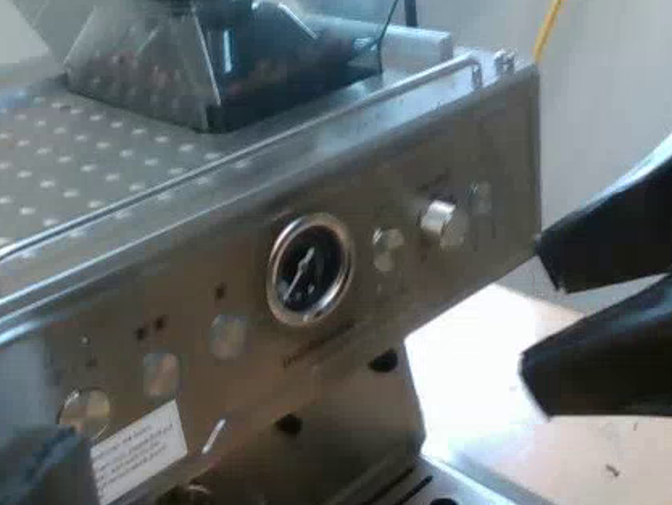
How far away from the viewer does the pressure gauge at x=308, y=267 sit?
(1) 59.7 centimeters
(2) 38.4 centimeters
2
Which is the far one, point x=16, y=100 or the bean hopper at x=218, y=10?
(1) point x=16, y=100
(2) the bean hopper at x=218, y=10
1
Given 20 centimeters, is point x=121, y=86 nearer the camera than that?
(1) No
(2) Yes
1
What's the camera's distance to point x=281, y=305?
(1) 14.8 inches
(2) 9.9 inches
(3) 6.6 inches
1
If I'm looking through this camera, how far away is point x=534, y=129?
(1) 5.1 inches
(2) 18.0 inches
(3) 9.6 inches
2
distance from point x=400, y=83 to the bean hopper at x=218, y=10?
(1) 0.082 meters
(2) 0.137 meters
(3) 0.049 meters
1
